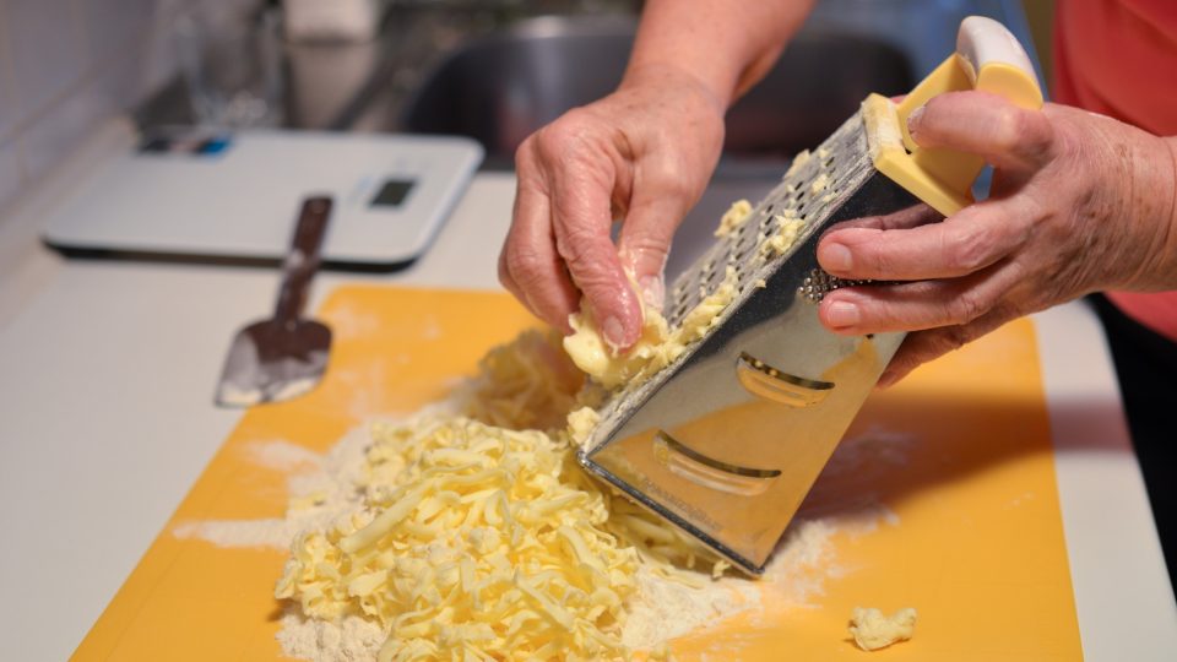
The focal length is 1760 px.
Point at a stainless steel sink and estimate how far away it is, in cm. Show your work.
Pixel: (595, 65)
Opposite edges: (407, 102), (911, 83)
Span in the image = sqrt((911 - 407)**2 + (102 - 83)**2) = 504 px
Physical span ~ 35.2 cm
Distance = focal length * physical span / span in the image = 1760 * 35.2 / 504 = 122.9 cm
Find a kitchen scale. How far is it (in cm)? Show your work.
Pixel: (267, 195)
Opposite edges: (50, 217), (466, 184)
Span in the image = sqrt((466 - 50)**2 + (217 - 184)**2) = 417 px
Physical span ~ 23.3 cm
Distance = focal length * physical span / span in the image = 1760 * 23.3 / 417 = 98.3 cm
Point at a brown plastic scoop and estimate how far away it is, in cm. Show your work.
Pixel: (287, 334)
Opposite edges: (258, 402), (329, 199)
Span in the image = sqrt((329 - 258)**2 + (402 - 199)**2) = 215 px
Physical span ~ 10.6 cm
Distance = focal length * physical span / span in the image = 1760 * 10.6 / 215 = 86.8 cm
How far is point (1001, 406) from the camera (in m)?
0.823
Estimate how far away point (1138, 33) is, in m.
0.809
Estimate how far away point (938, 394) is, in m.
0.833
